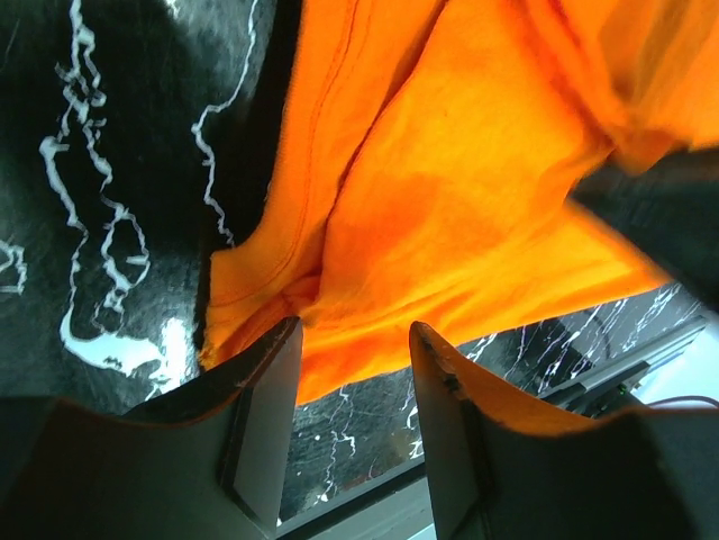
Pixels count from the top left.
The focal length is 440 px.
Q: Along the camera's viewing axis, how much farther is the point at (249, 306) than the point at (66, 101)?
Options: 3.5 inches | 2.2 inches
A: 2.2 inches
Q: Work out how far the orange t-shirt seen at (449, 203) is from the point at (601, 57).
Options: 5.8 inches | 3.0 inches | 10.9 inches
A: 3.0 inches
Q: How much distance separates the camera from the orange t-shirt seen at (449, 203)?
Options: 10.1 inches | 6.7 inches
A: 6.7 inches
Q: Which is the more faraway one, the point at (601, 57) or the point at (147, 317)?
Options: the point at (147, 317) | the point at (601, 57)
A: the point at (601, 57)
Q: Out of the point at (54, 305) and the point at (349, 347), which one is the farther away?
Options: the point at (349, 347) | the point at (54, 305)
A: the point at (349, 347)
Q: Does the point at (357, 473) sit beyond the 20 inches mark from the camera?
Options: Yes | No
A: No
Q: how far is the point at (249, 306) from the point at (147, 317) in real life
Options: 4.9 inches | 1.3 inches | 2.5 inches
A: 1.3 inches
